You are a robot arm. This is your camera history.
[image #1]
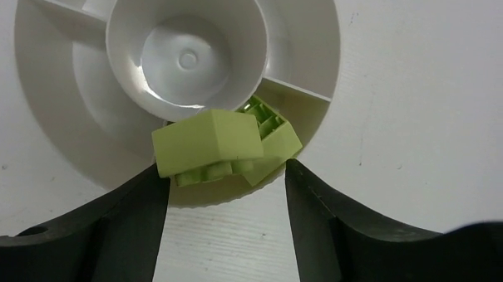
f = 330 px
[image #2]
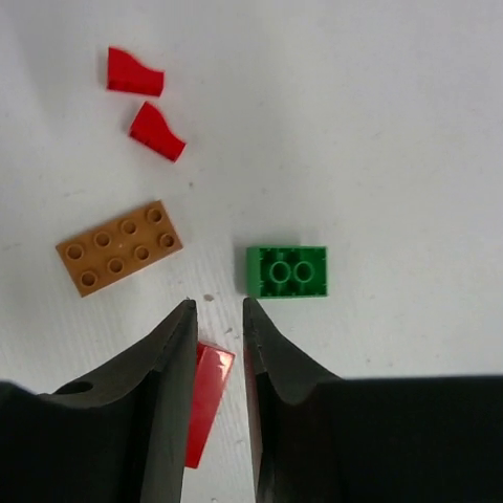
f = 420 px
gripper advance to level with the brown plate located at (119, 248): 70 mm
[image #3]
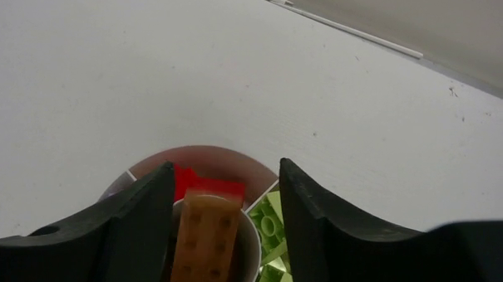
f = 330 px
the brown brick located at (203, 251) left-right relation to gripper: left
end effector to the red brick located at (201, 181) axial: 34 mm
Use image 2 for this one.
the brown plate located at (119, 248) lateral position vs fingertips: 58 mm to the left
